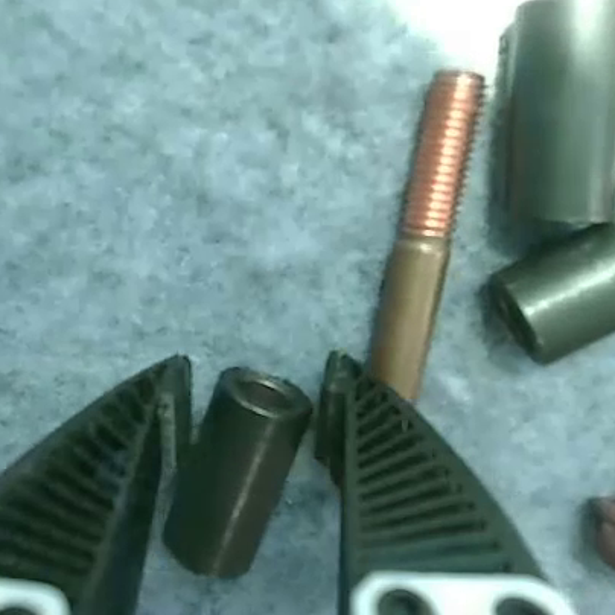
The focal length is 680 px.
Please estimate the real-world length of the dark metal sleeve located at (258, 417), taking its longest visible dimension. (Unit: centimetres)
3.6 cm
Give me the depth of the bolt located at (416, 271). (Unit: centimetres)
11.4 cm
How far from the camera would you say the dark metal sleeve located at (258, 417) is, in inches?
4.5 in
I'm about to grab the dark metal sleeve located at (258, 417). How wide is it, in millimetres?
17 mm
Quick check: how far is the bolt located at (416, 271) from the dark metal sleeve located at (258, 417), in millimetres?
36 mm
